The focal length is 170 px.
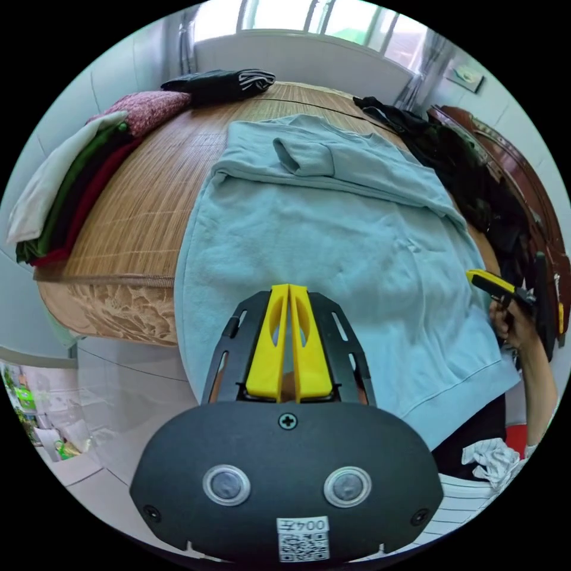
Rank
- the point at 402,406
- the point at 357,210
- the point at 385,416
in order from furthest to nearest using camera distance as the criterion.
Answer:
the point at 357,210 > the point at 402,406 > the point at 385,416

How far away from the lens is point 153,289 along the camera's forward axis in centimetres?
22.3

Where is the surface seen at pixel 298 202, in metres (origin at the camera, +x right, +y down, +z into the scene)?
(0.020, -0.163, 0.281)

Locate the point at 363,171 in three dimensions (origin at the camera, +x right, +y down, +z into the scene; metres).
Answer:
(0.160, -0.257, 0.283)

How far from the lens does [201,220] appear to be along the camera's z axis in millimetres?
242

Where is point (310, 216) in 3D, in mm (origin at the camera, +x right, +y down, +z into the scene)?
(38, -132, 274)

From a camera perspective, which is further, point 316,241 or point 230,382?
point 316,241

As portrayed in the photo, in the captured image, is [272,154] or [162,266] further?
[272,154]

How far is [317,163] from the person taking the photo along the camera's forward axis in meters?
0.269

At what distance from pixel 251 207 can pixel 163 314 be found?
243mm

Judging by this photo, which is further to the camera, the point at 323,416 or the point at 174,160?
the point at 174,160

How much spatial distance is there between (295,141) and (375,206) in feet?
0.718

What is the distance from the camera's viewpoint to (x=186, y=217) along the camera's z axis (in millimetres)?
257

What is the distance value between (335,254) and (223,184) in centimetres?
25.0

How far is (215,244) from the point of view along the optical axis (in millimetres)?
237

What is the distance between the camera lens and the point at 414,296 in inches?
10.35

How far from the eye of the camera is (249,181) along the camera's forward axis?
0.932 ft

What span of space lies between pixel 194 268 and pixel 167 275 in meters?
0.052

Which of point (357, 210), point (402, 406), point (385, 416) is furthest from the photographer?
point (357, 210)

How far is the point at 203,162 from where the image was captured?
308 millimetres

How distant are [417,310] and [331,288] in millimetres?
186

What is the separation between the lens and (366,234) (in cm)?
28.1
